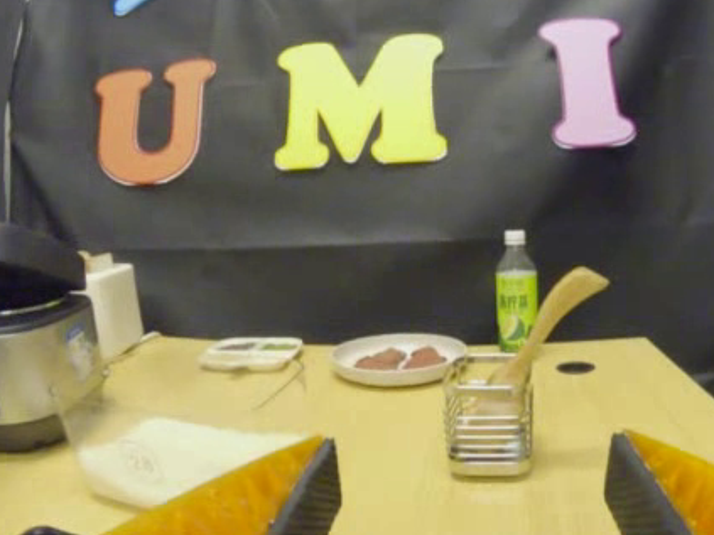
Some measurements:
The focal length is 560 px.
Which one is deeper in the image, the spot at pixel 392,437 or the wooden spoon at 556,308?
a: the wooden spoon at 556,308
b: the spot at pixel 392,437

b: the spot at pixel 392,437

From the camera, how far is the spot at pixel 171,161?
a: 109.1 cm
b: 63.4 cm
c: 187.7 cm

a: 109.1 cm

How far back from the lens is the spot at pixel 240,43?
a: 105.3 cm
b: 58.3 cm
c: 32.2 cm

a: 105.3 cm

